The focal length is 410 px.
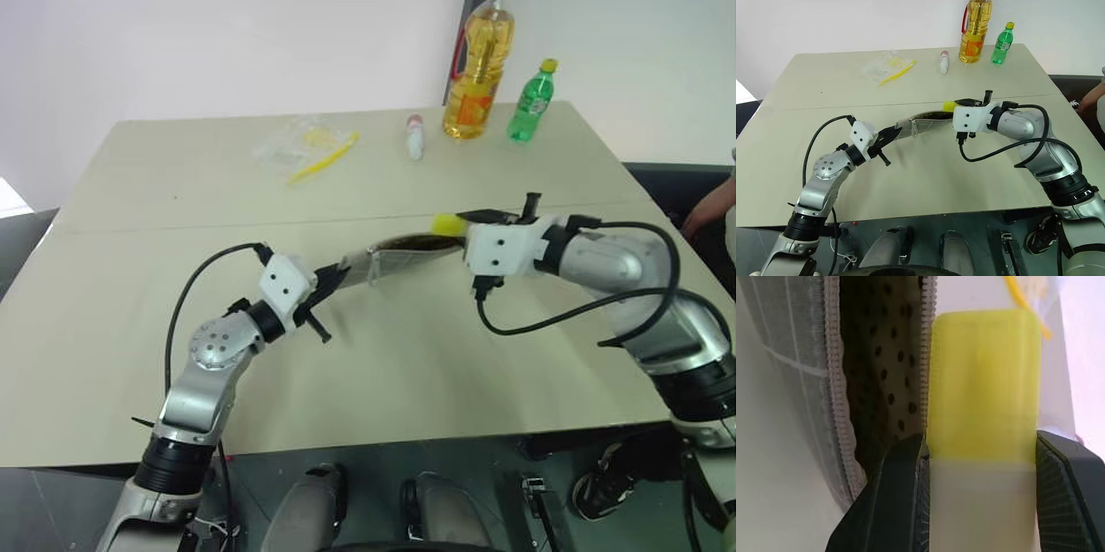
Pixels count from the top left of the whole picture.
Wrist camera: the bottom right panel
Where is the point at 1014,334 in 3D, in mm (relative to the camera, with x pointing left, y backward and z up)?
(-21, -92, 18)

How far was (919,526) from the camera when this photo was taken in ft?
0.22

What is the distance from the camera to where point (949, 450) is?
9.3 centimetres

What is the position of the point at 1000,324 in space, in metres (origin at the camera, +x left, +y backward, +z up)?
(-0.018, -0.092, 0.020)

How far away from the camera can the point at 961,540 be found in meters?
0.09

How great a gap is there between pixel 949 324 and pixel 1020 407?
2.5 cm

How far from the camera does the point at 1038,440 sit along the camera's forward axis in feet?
0.30

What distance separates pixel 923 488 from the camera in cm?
8.4

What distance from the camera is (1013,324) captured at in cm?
9.2

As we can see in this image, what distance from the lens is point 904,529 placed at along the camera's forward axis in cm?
6.5

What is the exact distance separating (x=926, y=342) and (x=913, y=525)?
5.2cm

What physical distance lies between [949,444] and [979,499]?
14mm

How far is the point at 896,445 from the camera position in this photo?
9.3cm

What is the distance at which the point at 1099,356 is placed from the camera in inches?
26.63

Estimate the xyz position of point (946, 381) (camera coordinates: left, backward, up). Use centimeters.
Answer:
(-0.6, -9.3, 0.7)

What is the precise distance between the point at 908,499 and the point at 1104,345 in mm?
686
